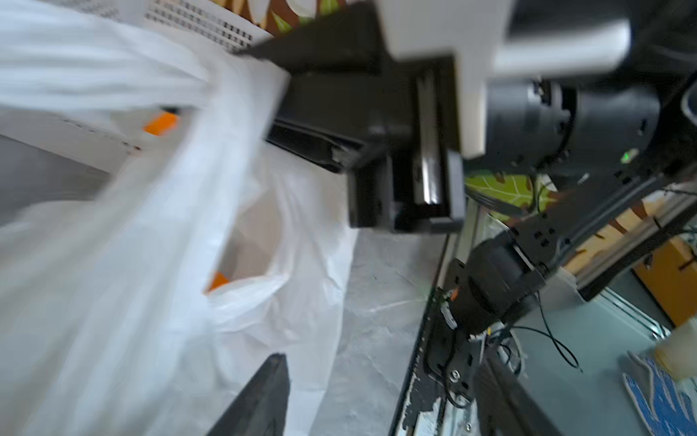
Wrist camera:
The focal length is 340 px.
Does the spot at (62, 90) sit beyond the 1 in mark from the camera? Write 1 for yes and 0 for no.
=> 1
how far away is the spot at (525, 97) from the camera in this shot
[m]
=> around 0.121 m
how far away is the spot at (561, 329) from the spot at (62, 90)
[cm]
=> around 68.1 cm
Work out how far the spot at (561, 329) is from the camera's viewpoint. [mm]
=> around 565 mm
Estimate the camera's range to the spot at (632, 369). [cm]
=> around 57.2 cm
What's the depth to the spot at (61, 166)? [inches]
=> around 15.7 in
